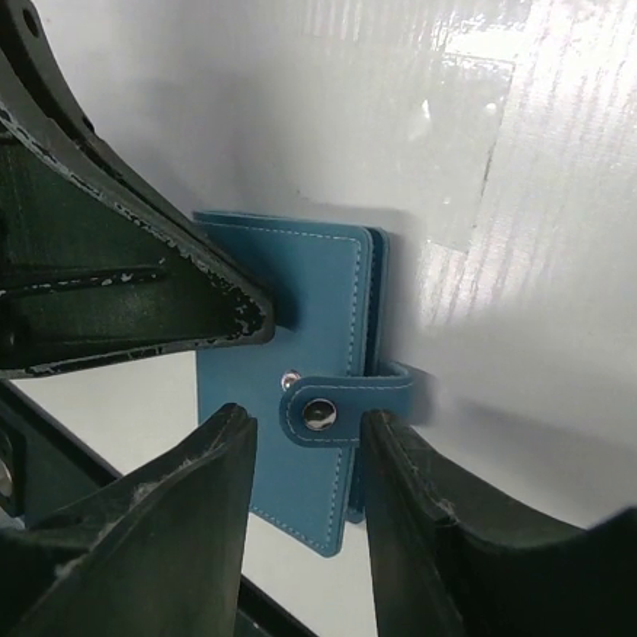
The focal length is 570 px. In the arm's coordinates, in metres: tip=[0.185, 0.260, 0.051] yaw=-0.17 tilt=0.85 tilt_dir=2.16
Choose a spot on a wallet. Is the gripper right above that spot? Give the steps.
Wallet: at (309, 384)
Going straight down, the gripper lands at: (342, 398)
Gap right in the picture ≈ -0.008 m
Gap up in the picture ≈ 0.004 m
Picture right, in the arm's axes = (cos(yaw), sin(yaw)) = (cos(-0.17), sin(-0.17)) = (0.986, -0.169)
Picture up, in the arm's axes = (-sin(yaw), cos(yaw)) = (0.169, 0.986)
Move = gap right × picture right + gap up × picture up = -0.008 × (0.986, -0.169) + 0.004 × (0.169, 0.986) = (-0.007, 0.005) m
New position = tip + move = (0.185, 0.260) + (-0.007, 0.005) = (0.178, 0.265) m
Length of the move = √((-0.007)² + 0.005²) = 0.009 m
Lined up (within 0.02 m)? 0.009 < 0.02, so yes
